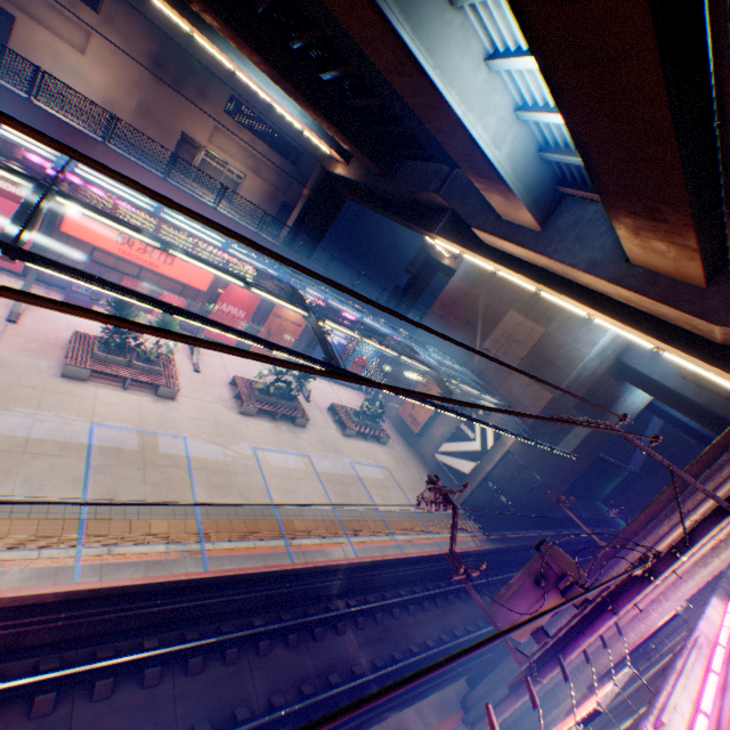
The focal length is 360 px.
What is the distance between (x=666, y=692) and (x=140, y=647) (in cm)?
1131

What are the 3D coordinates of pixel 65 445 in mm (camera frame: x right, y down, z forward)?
(-9017, 2422, 10992)

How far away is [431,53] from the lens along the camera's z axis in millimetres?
8586

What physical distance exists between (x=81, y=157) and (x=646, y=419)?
7394 centimetres

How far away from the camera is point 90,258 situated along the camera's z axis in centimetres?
1742

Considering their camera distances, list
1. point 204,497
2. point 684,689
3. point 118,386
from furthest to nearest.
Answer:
point 118,386, point 204,497, point 684,689

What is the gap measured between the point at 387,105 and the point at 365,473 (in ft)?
58.6

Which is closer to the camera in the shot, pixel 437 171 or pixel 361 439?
pixel 437 171

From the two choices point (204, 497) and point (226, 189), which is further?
point (226, 189)

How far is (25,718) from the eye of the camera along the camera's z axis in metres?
7.10

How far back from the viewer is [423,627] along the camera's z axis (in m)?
14.9

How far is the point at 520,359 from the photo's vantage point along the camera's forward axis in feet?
76.7

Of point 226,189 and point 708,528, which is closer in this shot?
point 708,528

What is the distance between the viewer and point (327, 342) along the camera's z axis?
11078 millimetres

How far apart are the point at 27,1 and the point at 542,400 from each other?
144 ft

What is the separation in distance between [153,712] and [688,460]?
69477 millimetres

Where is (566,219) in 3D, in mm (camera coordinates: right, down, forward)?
(7119, -5142, 12906)

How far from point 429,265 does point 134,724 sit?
37.9 m

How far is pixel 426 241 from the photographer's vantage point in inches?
1499

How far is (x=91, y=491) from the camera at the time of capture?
33.8 ft

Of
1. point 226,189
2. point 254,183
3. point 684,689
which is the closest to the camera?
point 684,689

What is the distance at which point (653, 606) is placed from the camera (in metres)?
9.09

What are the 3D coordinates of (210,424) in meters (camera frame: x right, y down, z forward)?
(-6.68, 2.59, 15.77)
